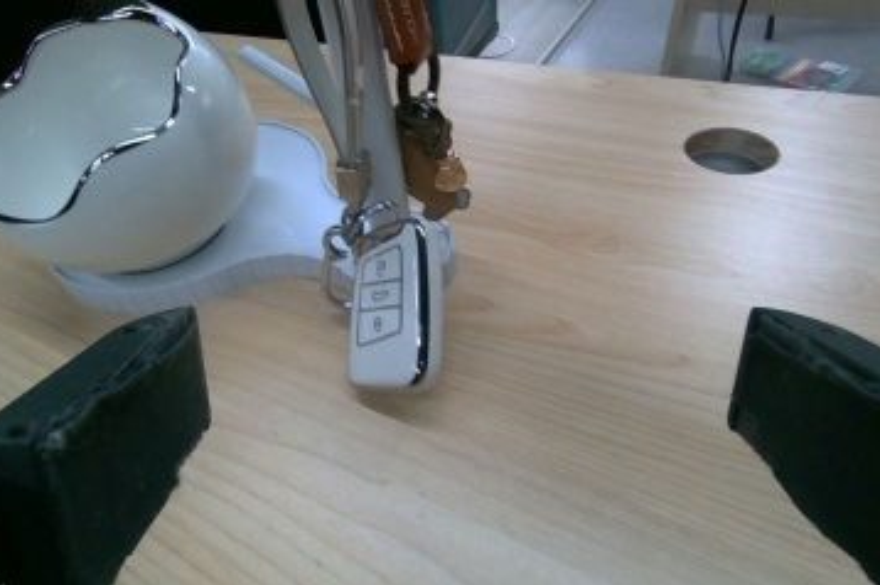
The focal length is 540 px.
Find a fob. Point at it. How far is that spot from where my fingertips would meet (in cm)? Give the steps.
Where the fingertips would meet: pixel (466, 335), depth ≈ 11.2 cm
Fob: pixel (396, 281), depth ≈ 22.1 cm
Ahead = object depth − fingertip depth = 22.1 − 11.2 = 10.9 cm
Right of the fingertips ≈ -2.0 cm
Down from the fingertips ≈ -1.4 cm
Distance = √(ahead² + right² + down²) = √(10.9² + (-2.0)² + (-1.4)²) = 11.2 cm
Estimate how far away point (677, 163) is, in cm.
30.0
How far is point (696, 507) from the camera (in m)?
0.172
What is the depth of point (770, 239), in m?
0.250
